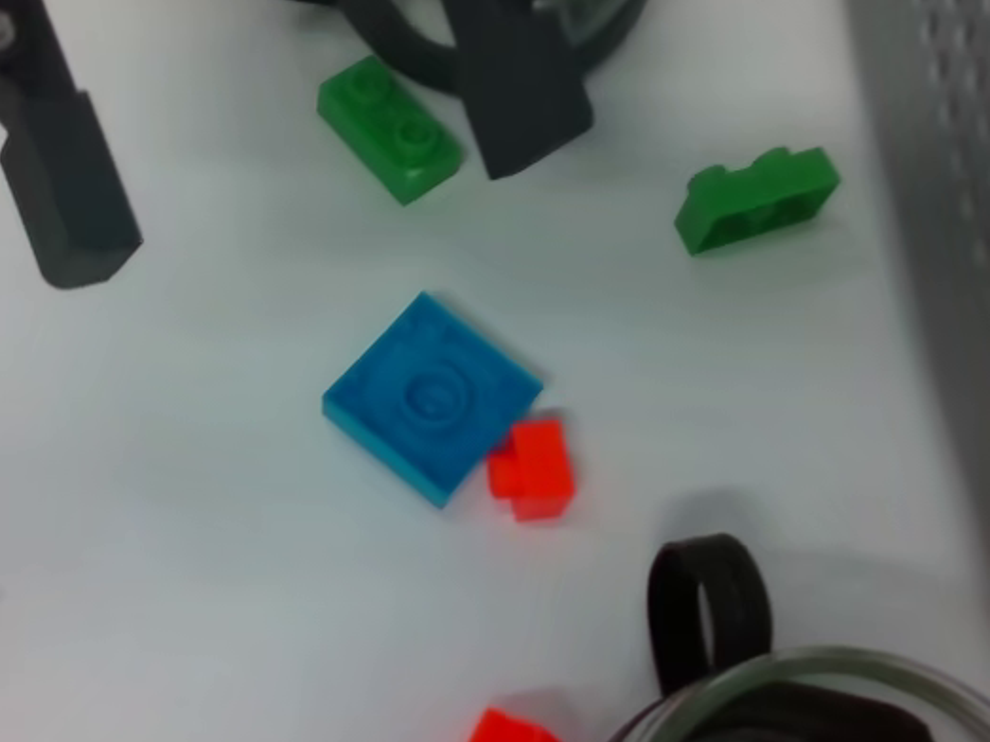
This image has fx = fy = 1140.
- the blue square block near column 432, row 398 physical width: 3.1 cm.
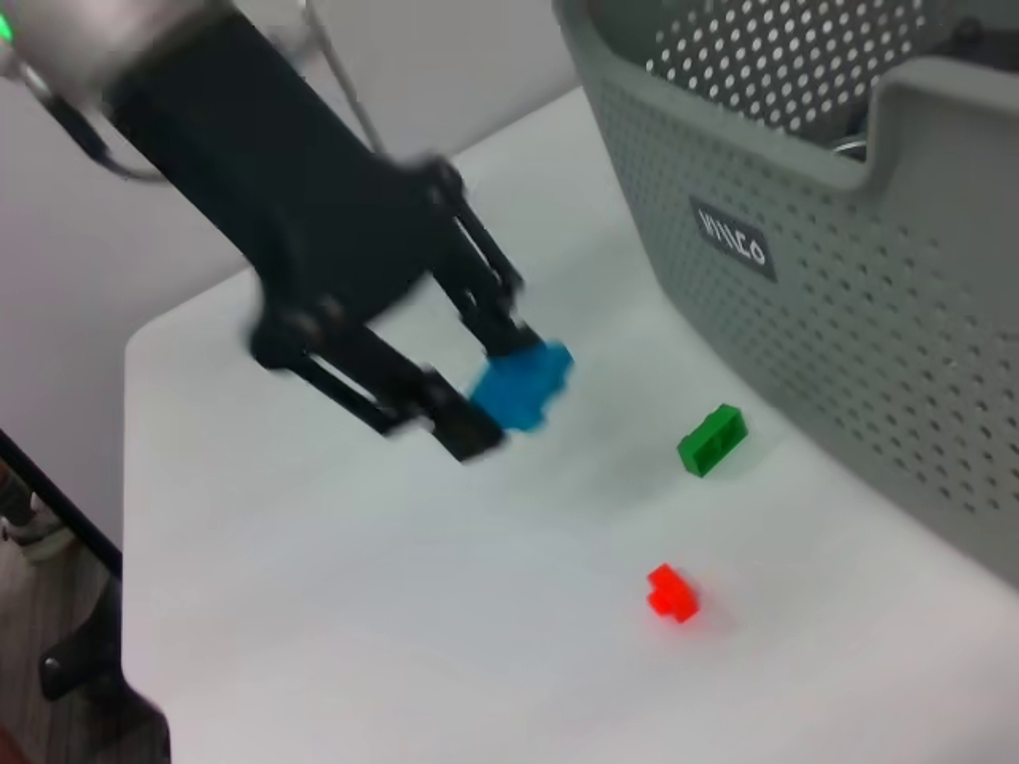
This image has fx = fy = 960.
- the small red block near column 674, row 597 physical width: 2.1 cm.
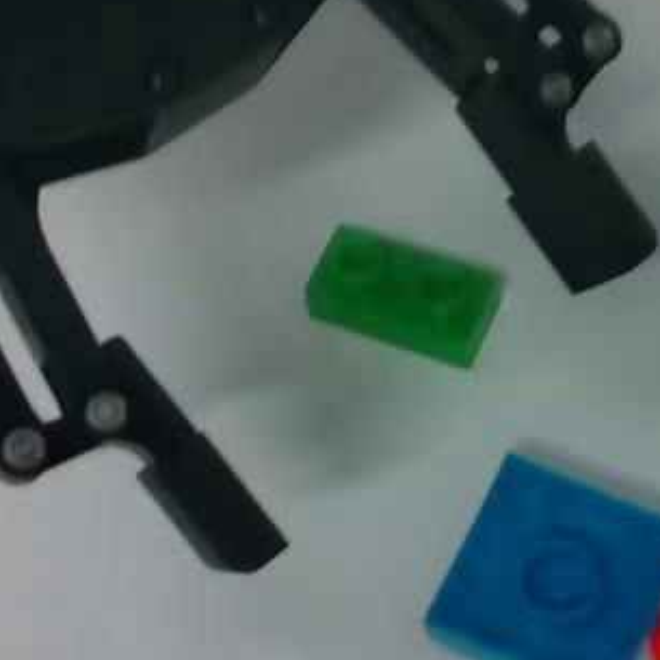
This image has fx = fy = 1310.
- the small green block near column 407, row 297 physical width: 1.7 cm.
